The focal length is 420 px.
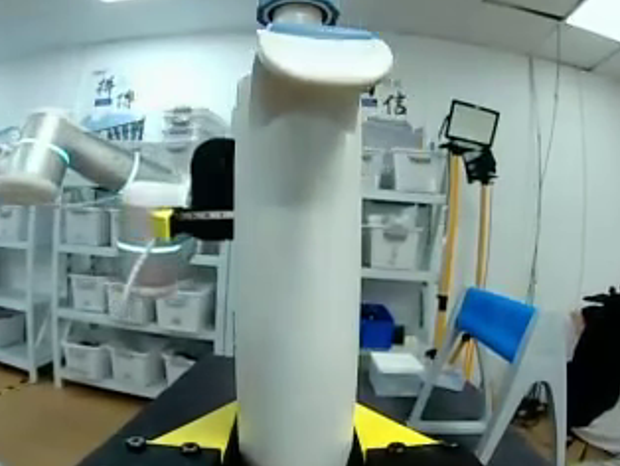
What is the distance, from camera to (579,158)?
2.654 metres

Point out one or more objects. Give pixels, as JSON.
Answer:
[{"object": "pipette", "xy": [299, 330]}]

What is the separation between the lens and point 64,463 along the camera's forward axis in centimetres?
147.9

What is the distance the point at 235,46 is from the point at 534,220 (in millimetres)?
2482

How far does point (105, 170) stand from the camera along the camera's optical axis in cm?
81.0

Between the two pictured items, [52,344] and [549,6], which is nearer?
[549,6]

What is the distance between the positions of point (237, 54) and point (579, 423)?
3.063 meters

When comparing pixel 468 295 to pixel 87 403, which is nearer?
pixel 468 295

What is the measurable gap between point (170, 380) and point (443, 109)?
2.513m

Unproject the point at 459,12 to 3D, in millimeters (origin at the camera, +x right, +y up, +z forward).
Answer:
(979, 1451, 2338)

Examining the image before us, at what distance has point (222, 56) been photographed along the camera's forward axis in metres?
2.829

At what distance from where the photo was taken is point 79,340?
2.522 meters

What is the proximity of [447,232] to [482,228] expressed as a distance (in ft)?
1.163

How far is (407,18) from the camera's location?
2.539 meters

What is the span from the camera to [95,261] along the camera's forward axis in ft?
9.093

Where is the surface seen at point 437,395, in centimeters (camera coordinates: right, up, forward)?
(28.2, -35.2, 83.3)

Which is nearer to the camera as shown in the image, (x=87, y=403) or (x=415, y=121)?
(x=87, y=403)

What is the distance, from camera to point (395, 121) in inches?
107.34
